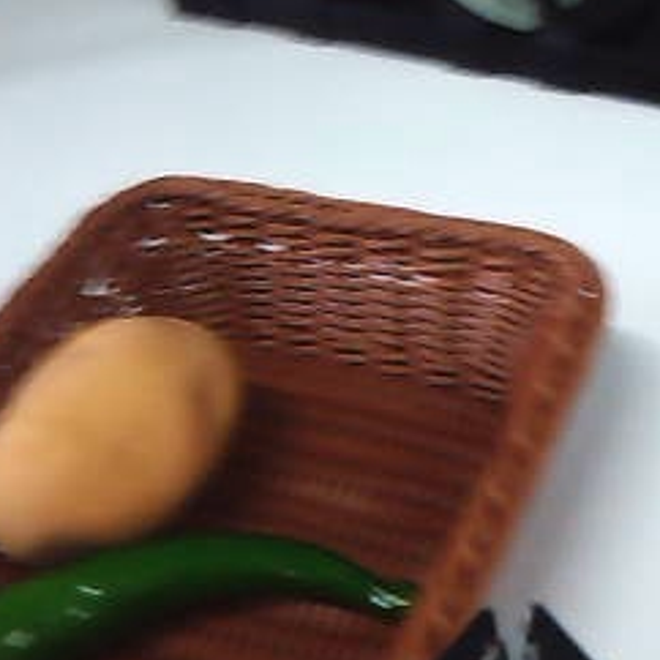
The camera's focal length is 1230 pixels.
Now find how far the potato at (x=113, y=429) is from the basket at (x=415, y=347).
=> approximately 0.123 m
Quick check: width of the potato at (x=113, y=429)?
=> approximately 0.058 m
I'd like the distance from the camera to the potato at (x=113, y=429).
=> approximately 0.351 m
